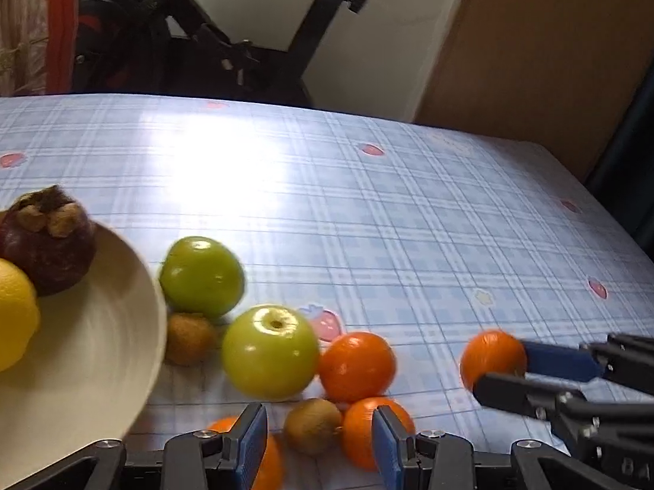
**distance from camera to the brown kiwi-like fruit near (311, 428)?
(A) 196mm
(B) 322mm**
A

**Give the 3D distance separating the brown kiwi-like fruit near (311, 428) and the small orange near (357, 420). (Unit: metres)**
0.022m.

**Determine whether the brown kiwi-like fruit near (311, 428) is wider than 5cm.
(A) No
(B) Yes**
A

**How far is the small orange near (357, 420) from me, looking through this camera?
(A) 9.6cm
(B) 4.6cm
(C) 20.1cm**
C

